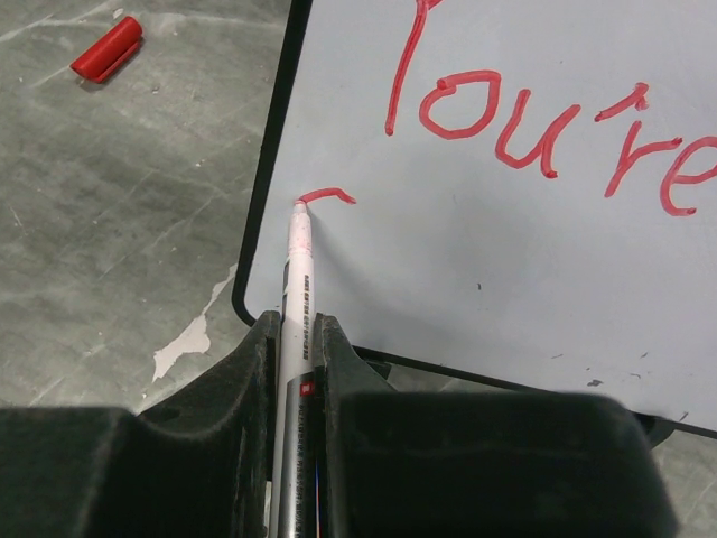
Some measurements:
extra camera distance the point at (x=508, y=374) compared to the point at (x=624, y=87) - 0.10 meters
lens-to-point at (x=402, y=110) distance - 0.16 meters
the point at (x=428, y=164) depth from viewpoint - 0.17 meters
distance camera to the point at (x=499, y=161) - 0.17 meters
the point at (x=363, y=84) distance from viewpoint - 0.15 meters
